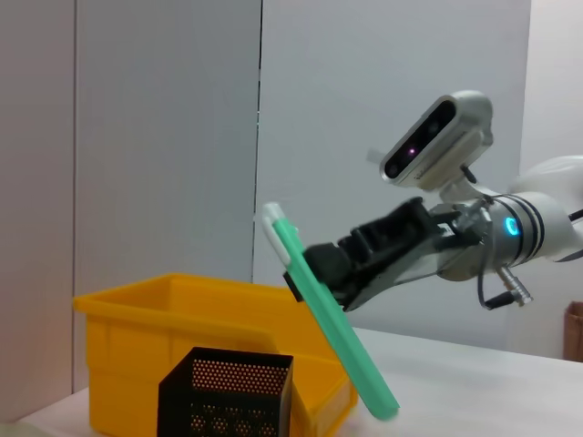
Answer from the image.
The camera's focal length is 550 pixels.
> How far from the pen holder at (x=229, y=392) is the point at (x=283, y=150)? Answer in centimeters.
63.9
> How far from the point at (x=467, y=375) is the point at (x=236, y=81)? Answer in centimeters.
52.6
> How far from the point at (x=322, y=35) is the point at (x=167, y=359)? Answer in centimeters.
61.7
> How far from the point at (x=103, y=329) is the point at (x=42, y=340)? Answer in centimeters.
10.5
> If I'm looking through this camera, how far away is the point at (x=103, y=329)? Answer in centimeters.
46.0
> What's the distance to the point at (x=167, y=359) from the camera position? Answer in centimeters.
44.0
